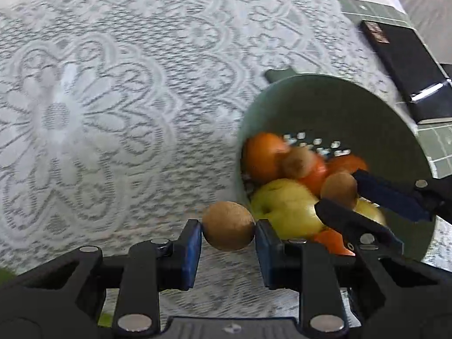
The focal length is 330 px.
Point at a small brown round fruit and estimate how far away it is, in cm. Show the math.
Location: (229, 226)
Endpoints: (227, 201), (227, 251)
Span in pixels = 251 - 201 = 50 px
Physical span ≈ 2.4 cm
Distance = focal length × physical span / span in pixels = 330 × 2.4 / 50 = 15.8 cm
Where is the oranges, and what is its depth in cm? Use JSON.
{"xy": [265, 155], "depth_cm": 27.5}
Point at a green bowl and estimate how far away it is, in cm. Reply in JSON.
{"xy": [340, 112], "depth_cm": 32.2}
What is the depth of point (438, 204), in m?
0.148
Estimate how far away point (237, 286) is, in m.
0.266
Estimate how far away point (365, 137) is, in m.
0.327
